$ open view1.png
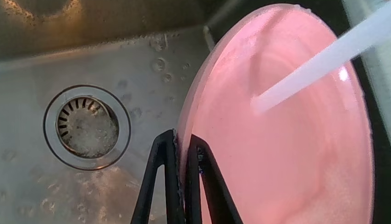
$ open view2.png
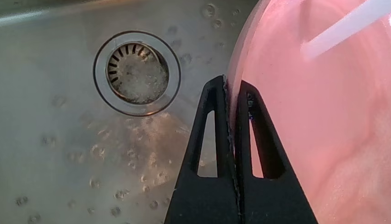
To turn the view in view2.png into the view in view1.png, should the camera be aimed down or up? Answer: up
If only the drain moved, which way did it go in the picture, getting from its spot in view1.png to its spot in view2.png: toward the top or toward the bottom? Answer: toward the top
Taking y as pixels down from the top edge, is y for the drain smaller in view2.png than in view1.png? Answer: yes
